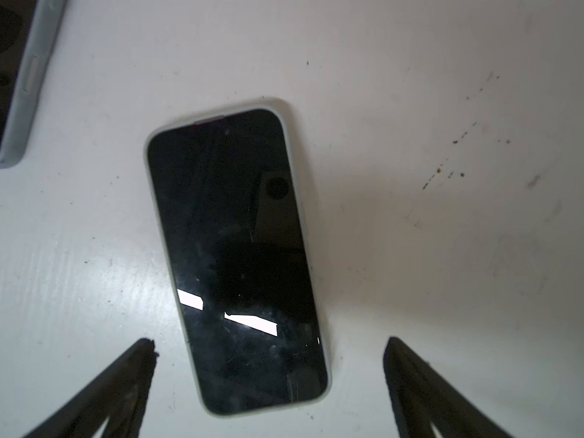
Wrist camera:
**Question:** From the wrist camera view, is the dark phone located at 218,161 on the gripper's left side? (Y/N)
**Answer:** Y

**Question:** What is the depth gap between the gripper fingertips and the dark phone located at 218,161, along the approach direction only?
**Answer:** About 61 millimeters along the axis.

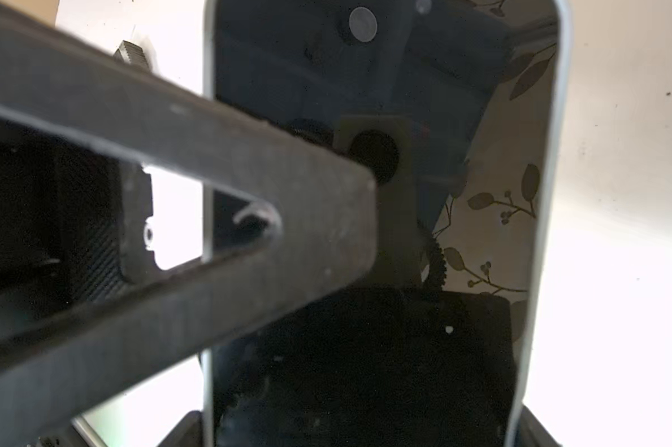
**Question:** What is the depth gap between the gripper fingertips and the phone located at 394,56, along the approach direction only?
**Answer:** About 23 millimeters along the axis.

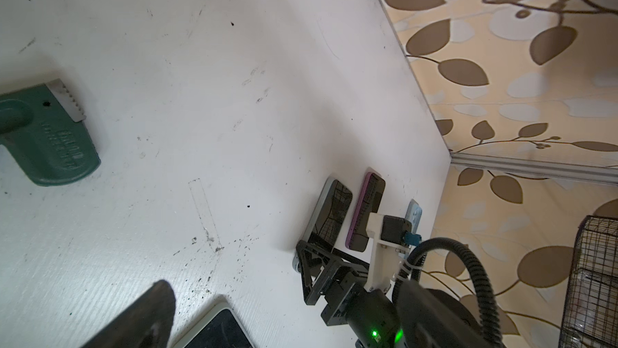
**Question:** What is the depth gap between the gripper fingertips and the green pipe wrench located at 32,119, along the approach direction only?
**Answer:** About 81 millimeters along the axis.

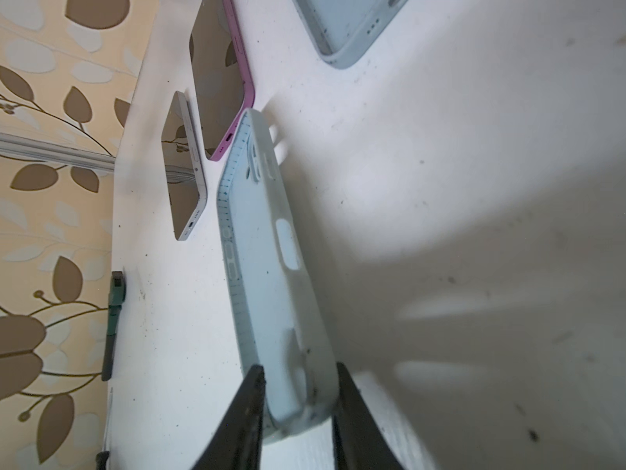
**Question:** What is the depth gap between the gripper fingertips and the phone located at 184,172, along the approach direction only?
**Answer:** About 192 millimeters along the axis.

